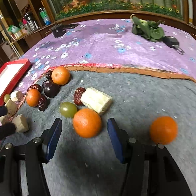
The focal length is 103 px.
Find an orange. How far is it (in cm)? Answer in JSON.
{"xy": [87, 125], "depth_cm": 11.0}
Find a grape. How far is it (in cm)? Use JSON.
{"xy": [67, 109], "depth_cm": 14.3}
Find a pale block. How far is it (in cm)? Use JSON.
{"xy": [96, 101], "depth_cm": 12.9}
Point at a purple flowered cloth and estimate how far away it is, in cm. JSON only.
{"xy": [102, 40], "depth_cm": 29.0}
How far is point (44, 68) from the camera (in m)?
0.280
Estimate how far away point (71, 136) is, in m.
0.134
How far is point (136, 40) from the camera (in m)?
0.251
